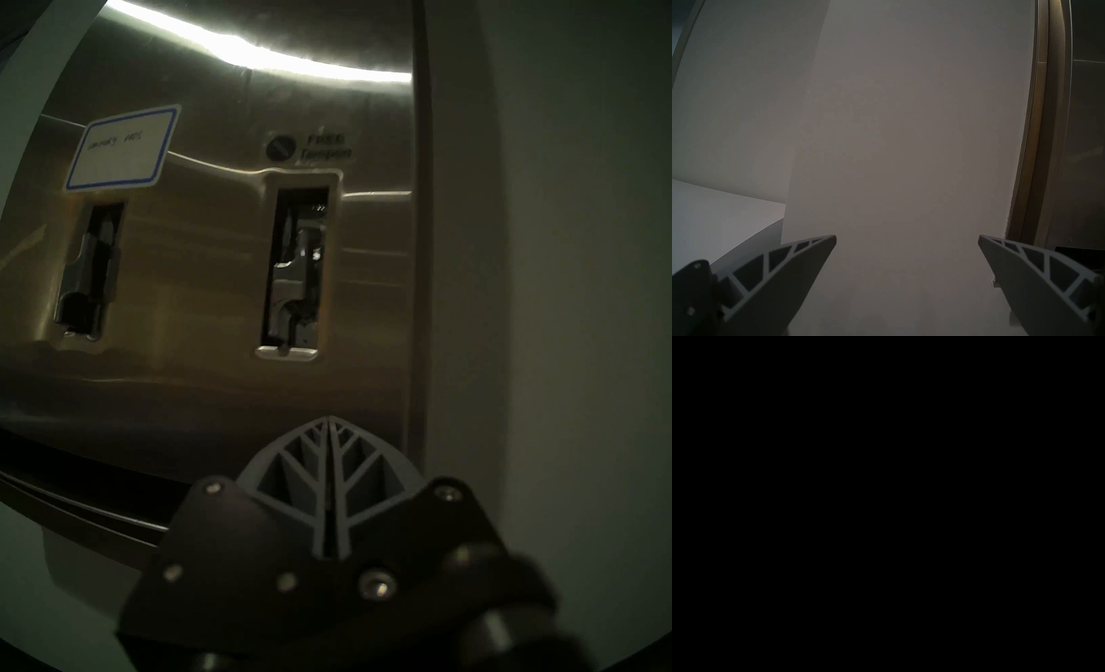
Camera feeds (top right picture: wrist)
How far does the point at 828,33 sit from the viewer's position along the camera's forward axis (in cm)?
24.9

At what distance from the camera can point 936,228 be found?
0.27 meters

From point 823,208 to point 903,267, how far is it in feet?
0.40

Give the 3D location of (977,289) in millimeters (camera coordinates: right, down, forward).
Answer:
(121, 167, 278)

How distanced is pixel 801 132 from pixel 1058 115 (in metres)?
0.31

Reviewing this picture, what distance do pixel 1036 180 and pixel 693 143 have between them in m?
0.68

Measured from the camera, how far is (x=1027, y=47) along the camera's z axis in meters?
0.24

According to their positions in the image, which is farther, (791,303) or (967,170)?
(967,170)

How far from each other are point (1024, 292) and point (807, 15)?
616mm

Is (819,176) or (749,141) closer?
(819,176)

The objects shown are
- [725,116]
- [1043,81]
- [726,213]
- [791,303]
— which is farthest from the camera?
[725,116]

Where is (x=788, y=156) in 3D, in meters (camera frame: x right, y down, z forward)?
(-0.227, -0.027, 0.501)

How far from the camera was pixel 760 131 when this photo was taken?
1.625 ft

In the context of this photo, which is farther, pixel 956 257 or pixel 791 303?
pixel 956 257

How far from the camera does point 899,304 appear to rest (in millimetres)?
265

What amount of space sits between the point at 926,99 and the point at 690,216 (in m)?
0.38

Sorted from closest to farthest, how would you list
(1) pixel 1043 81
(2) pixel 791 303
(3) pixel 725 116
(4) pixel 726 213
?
(2) pixel 791 303, (1) pixel 1043 81, (4) pixel 726 213, (3) pixel 725 116

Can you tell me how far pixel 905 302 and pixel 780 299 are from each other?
240 millimetres

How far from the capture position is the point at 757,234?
0.28m

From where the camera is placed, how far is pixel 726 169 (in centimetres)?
48.6

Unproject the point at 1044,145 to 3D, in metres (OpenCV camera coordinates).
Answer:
(0.190, -0.028, 0.246)

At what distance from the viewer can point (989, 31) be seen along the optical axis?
263 millimetres

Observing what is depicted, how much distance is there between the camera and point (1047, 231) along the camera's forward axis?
0.24m
